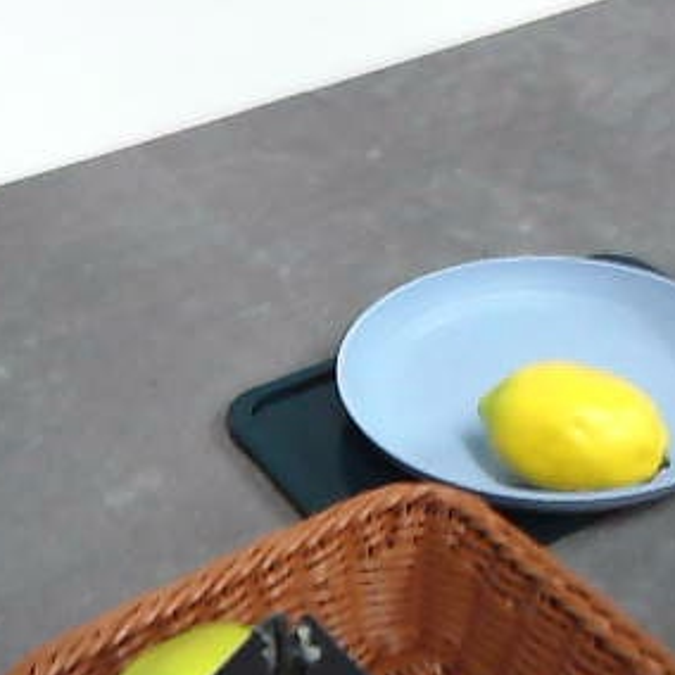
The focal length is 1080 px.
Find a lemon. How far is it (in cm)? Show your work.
Location: (569, 424)
Edges: (486, 425), (664, 425)
Size in the image = 664 - 486 = 178 px
Real size ≈ 7.4 cm
Distance = focal length × real size / size in the image = 1080 × 7.4 / 178 = 44.9 cm
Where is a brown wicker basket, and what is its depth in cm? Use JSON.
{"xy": [521, 671], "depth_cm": 38.5}
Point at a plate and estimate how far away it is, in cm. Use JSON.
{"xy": [417, 364], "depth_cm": 56.9}
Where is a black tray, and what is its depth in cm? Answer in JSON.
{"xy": [288, 421], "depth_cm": 55.3}
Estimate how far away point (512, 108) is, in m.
0.835
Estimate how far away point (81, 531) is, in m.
0.503
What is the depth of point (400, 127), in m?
0.822
